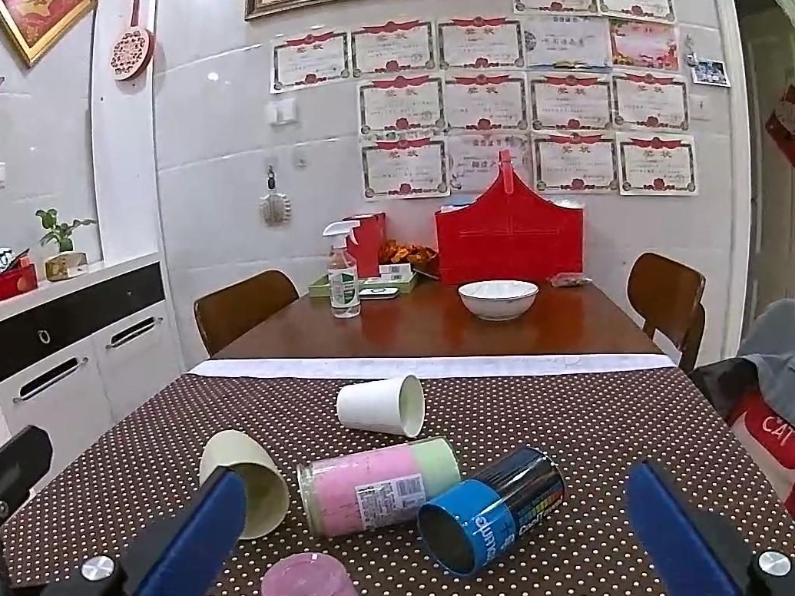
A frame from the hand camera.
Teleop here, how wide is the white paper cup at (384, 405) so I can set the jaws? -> 6.0 cm.
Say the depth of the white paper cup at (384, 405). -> 52.3 cm.
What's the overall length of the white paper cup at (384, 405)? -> 10.7 cm.
